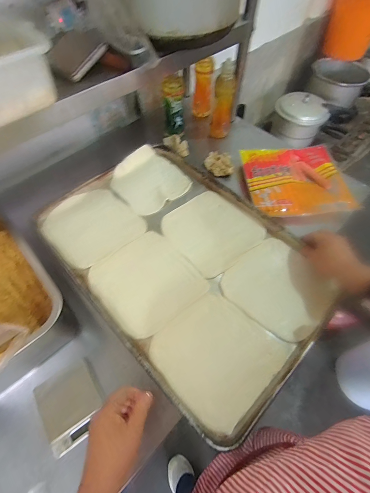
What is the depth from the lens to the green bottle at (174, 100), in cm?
81.1
